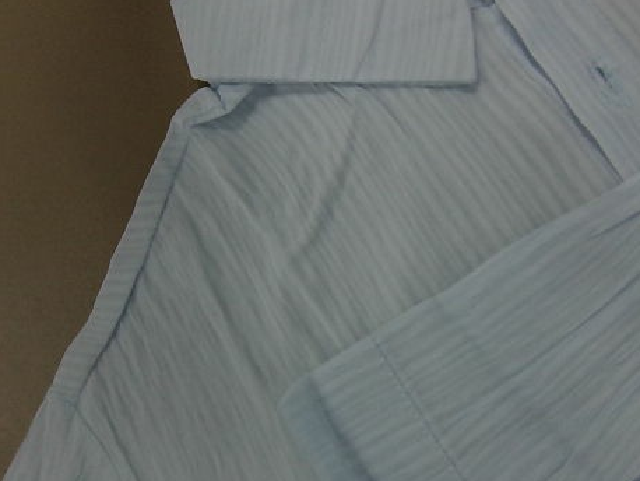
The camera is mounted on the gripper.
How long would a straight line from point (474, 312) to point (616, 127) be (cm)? 7.8cm
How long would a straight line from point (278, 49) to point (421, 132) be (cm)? 7.0cm
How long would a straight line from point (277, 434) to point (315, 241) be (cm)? 7.7cm
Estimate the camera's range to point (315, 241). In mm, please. 253mm
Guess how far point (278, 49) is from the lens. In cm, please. 26.5cm
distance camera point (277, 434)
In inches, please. 9.9in
